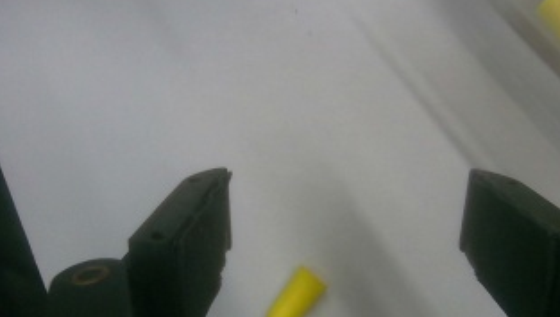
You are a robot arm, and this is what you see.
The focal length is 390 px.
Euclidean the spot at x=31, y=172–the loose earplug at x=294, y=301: 121 mm.
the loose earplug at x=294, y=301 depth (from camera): 134 mm.
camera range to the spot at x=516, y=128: 157 mm.
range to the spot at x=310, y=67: 174 mm.
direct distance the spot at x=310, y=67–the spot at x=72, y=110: 106 mm.
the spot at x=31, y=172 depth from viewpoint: 169 mm.
